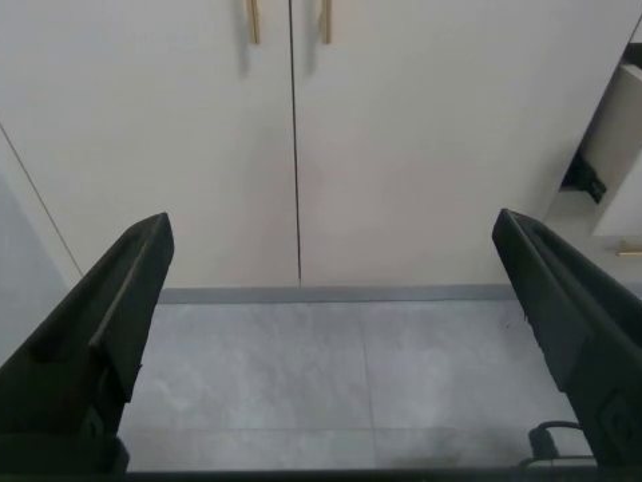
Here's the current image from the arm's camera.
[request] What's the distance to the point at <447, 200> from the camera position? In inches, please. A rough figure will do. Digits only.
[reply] 29
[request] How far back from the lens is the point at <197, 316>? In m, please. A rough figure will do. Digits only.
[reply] 0.94
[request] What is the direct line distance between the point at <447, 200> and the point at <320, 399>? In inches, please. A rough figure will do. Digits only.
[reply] 17
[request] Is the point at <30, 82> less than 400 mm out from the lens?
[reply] No.
